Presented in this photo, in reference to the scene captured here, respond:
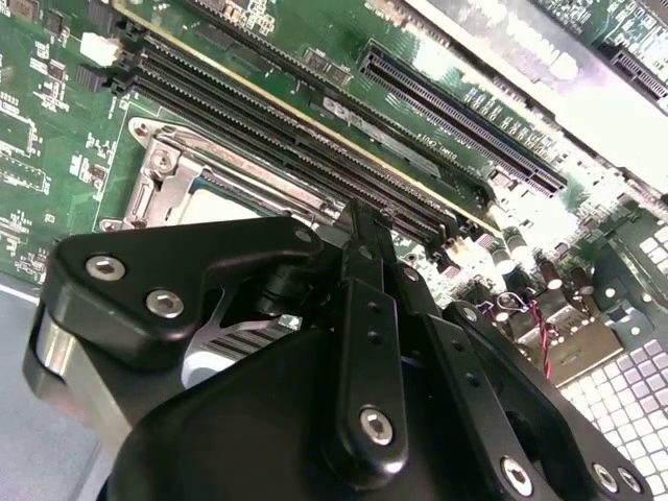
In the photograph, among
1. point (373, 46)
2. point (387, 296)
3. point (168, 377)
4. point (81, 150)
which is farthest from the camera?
point (81, 150)

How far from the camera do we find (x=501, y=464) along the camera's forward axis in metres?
0.065

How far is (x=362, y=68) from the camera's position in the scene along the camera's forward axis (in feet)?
0.435

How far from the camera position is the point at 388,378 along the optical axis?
0.242ft

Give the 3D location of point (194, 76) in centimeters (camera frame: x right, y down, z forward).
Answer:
(-4.7, -5.9, 14.1)

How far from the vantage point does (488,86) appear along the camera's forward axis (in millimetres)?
74

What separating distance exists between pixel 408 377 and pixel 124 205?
0.150 meters

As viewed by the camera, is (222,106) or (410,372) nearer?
(410,372)

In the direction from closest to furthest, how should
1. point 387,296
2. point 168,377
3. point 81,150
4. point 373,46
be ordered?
point 168,377 < point 387,296 < point 373,46 < point 81,150

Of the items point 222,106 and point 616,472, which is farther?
point 222,106

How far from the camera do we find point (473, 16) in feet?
0.225

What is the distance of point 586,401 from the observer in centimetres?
17.8

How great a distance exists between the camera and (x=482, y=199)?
0.510 ft

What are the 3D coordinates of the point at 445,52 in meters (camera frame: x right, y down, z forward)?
(0.020, -0.034, 0.071)

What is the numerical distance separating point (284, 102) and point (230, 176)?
0.058 metres

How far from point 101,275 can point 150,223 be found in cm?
11.8

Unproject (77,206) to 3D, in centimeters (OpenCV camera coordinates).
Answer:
(-11.4, -1.9, 18.3)

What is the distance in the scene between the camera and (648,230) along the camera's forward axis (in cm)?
16.5

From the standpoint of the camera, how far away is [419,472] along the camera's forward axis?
0.067 m

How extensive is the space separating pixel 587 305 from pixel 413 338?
0.137m

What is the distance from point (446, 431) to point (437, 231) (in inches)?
4.33

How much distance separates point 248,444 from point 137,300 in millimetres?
30

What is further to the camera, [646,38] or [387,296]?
[646,38]
